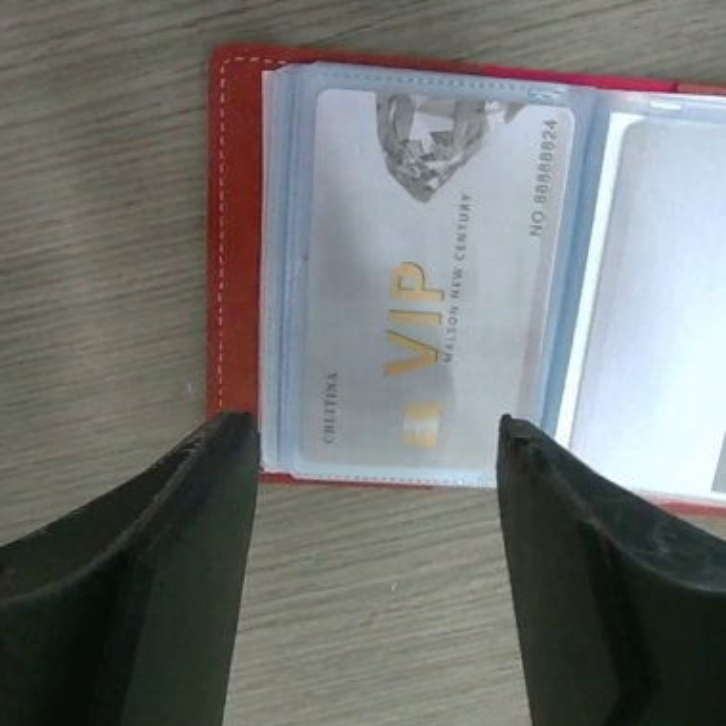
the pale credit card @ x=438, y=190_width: 5.4 centimeters
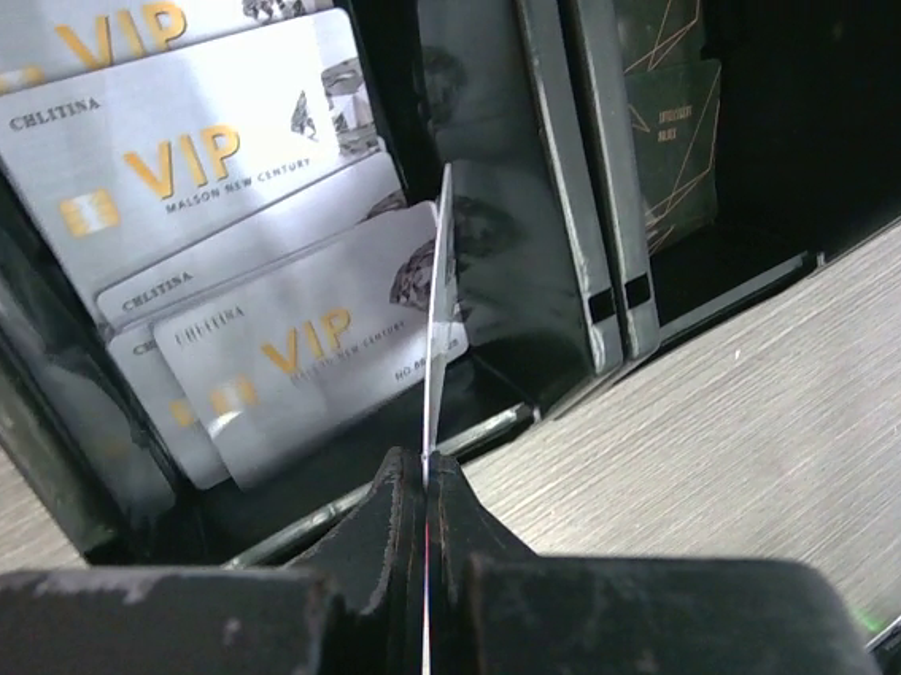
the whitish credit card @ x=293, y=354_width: 5.2 centimeters
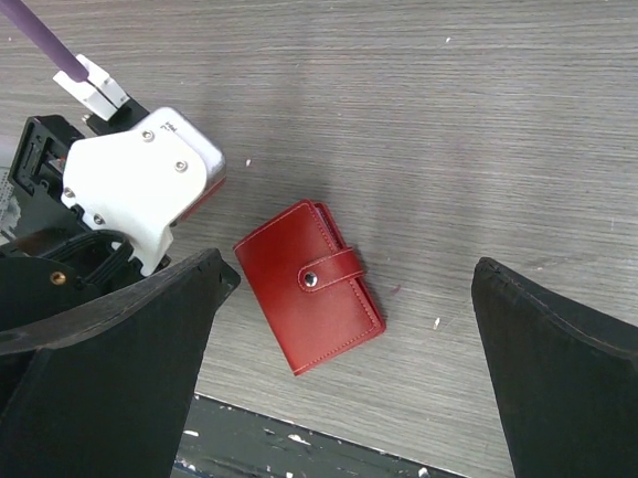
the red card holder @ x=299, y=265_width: 7.8 centimeters
